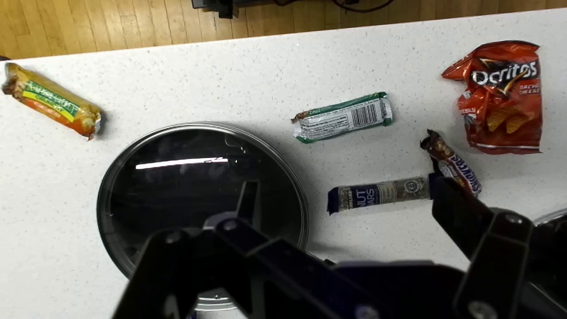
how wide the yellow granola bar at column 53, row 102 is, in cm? Around 4.3cm, I'd say.
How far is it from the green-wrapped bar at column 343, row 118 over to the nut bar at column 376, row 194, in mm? About 124mm, straight-line.
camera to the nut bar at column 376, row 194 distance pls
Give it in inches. Depth: 18.2in.
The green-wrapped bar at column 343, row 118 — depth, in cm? About 42.2cm.
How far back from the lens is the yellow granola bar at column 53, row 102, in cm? That's 41.2cm.
